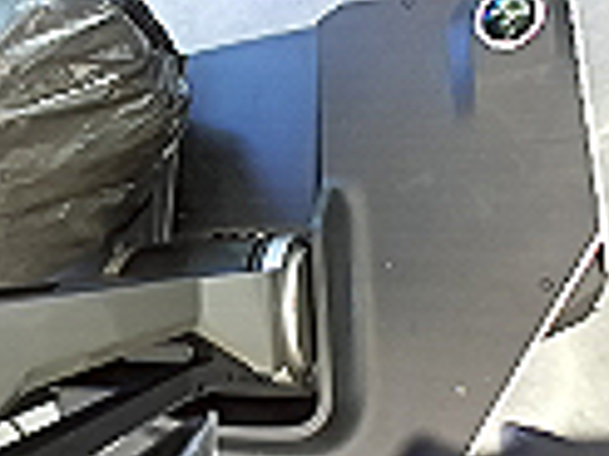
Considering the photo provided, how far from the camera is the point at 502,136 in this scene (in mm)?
388

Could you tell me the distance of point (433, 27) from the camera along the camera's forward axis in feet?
1.354

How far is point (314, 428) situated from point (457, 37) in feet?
1.195

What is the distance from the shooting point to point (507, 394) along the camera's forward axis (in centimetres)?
35.8

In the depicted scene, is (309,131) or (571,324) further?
(309,131)

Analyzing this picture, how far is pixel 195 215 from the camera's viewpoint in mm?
483

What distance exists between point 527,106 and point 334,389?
0.964ft

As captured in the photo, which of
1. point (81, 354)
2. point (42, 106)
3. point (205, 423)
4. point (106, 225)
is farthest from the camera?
point (106, 225)

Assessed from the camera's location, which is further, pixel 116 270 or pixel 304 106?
pixel 304 106

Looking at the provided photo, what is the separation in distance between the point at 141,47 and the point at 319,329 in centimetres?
26.0

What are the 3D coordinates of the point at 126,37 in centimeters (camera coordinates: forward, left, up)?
(32.4, 13.0, 13.9)

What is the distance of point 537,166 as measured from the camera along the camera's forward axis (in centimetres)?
37.8

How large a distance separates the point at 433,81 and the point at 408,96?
0.025 meters

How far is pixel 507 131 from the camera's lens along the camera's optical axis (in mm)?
387

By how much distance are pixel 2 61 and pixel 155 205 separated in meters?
0.229

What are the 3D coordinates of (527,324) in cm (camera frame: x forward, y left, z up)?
(36.7, -18.1, -7.9)

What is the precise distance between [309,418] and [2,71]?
0.335 metres

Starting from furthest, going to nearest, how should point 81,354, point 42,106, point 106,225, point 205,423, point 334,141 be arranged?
point 334,141, point 106,225, point 42,106, point 81,354, point 205,423

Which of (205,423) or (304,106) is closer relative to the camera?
(205,423)

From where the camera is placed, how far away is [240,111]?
469 mm

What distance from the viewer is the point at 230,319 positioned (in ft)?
0.972

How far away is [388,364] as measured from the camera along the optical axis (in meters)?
0.386

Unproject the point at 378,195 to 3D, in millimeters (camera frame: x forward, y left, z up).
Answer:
(409, -67, 29)
